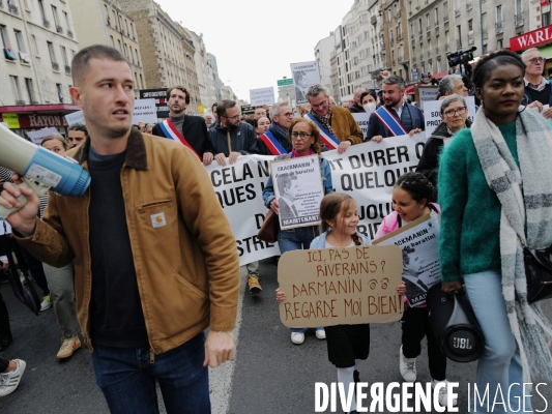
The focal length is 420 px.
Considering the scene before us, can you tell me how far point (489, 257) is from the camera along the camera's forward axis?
2.08 metres

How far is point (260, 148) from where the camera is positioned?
5760mm

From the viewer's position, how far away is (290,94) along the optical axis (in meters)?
76.6

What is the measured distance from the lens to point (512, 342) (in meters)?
2.13

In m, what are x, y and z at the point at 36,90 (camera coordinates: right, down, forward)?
(-16.65, -8.11, 29.37)

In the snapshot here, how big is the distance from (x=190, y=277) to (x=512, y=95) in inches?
66.6

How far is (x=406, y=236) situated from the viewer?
2.67 meters

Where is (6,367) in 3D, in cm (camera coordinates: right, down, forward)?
(-216, 129, 339)

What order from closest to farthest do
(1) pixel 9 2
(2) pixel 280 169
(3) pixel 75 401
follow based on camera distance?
(3) pixel 75 401 < (2) pixel 280 169 < (1) pixel 9 2

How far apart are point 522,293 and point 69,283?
11.6 feet

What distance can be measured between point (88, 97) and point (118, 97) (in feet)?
0.36

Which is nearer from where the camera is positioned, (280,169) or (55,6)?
(280,169)

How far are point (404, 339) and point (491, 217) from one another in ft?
4.16

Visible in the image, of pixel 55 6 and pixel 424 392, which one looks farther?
pixel 55 6

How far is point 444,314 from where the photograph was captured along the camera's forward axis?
2.23 m

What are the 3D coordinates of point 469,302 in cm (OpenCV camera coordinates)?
(100, 50, 220)

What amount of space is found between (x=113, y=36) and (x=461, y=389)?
167 ft

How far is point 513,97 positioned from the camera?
1.99 meters

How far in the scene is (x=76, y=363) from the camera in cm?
379

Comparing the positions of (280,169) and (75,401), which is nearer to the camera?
(75,401)

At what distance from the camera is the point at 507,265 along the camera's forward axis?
6.54 feet

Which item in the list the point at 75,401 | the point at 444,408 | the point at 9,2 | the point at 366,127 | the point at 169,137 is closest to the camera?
the point at 444,408

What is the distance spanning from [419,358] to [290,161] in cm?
206
